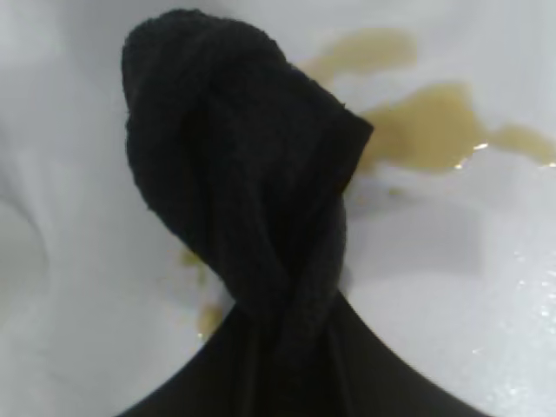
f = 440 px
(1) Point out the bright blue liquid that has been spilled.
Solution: The spilled liquid is tan-brown, not blue.
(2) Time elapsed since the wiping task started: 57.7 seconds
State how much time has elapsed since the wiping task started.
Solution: 57.7 seconds
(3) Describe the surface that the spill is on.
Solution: A shiny white surface
(4) Need depth of the stain at [426, 130] from the camera. (Unit: centimetres) Round it.
Solution: 14
(5) Is the point at [49, 129] at less than 33 cm from the camera?
Solution: yes
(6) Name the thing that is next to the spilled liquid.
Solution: A bunched-up black cloth
(7) Measure the point at [133, 320] to the stain at [426, 130], straight line. (Unit: centimetres) Round it.
Solution: 13
(8) please estimate depth for the point at [122, 341]
(Unit: centimetres) Round it.
Solution: 17
